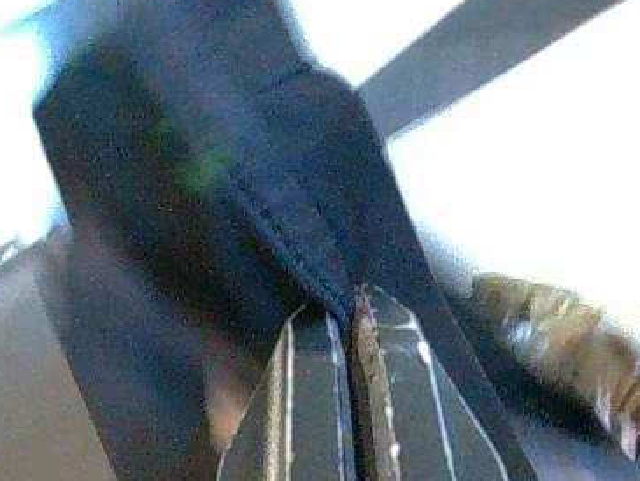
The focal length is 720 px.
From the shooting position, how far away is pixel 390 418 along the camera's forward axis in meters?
0.08

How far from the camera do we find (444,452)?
74 millimetres

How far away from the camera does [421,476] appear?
0.232ft

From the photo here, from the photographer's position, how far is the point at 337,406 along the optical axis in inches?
3.10

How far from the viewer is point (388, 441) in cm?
7.4

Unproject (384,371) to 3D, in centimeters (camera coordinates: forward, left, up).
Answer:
(8.3, -0.7, -1.5)

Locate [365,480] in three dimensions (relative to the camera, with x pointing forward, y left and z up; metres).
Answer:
(0.071, -0.004, -0.024)

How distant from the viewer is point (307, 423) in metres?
0.08

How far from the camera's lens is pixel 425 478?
71 millimetres

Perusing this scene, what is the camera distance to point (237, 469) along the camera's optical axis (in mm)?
77

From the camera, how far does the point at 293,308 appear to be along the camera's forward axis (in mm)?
97

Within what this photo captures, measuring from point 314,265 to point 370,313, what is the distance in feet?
0.04

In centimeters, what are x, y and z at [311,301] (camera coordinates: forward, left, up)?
(9.7, 0.1, -0.8)
